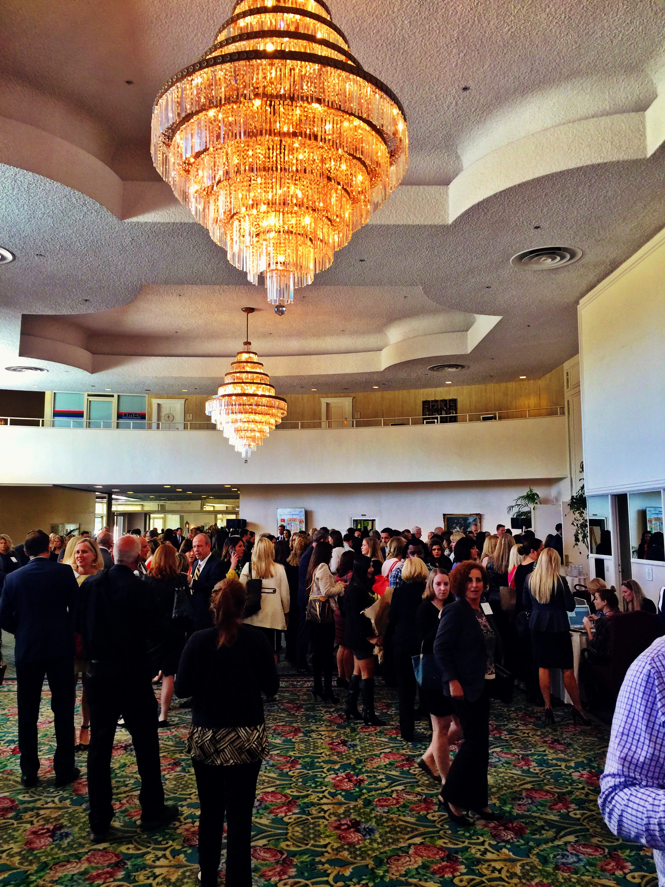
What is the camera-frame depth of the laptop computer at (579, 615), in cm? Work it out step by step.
Edge pixels: (584, 599), (571, 629)
Physical size across the view ≈ 37.7 cm
Apparent size = sqrt((584 - 571)^2 + (629 - 599)^2) = 33 px
Focal length ≈ 690 px
Distance from the camera = focal length * physical size / apparent size = 690 * 37.7 / 33 = 788.3 cm
